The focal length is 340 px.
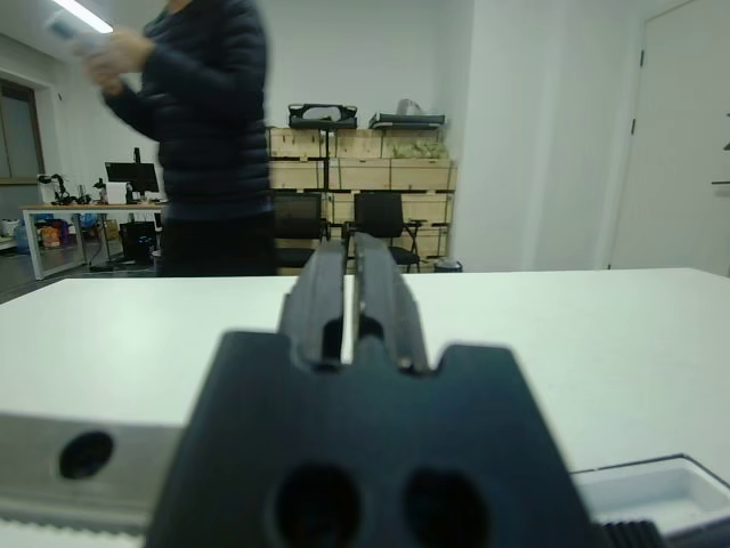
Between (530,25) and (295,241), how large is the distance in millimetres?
2180

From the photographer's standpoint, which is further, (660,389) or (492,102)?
(492,102)

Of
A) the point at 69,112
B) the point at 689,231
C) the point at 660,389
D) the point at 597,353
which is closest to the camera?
the point at 660,389

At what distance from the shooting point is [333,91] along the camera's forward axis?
3.009 meters

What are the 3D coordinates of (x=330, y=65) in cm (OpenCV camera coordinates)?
(-13.1, -185.0, 296.1)

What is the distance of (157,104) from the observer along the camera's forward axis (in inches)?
32.04

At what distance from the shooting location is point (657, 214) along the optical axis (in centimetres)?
202.5

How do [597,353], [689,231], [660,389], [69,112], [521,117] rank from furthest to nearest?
1. [69,112]
2. [521,117]
3. [689,231]
4. [597,353]
5. [660,389]

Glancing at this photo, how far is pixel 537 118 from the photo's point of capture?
231.9cm

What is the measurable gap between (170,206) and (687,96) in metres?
2.673

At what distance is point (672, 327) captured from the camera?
43.1 centimetres

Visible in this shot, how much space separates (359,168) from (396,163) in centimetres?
29.3

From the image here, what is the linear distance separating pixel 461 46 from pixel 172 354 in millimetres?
2851

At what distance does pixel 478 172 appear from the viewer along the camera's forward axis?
2460 mm

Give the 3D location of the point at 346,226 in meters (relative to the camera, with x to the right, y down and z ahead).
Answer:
(0.008, -0.377, 2.576)

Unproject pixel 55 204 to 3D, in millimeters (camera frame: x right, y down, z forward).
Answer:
(-2538, -622, 2919)

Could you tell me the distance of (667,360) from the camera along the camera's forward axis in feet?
1.154

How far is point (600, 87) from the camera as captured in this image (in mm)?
2217

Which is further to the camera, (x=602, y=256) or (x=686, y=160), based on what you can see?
(x=602, y=256)

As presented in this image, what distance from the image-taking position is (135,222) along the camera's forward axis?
3.145 m

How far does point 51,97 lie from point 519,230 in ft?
16.176

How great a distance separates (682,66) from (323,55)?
2.498m

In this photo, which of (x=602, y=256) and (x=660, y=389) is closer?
(x=660, y=389)
